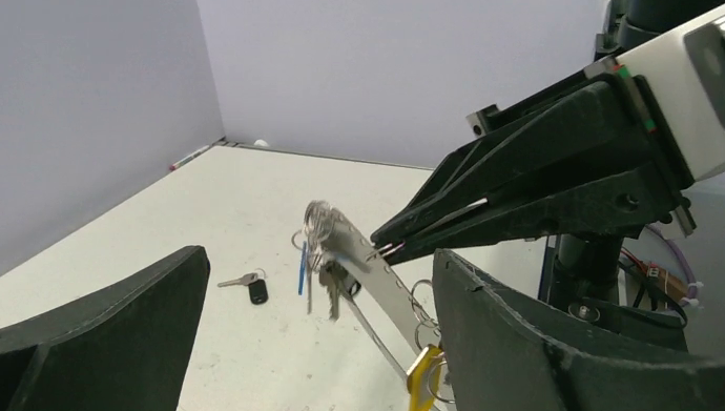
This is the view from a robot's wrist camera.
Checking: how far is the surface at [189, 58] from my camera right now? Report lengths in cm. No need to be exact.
That's 95 cm.
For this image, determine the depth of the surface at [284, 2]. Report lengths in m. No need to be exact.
I'd say 0.87 m.
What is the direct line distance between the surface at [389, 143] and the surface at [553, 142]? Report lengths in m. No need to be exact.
It's about 0.74 m.
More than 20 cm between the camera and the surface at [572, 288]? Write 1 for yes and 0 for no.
1
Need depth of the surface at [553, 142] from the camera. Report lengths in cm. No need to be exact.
19 cm or so.
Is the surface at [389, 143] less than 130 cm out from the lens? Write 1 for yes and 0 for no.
1
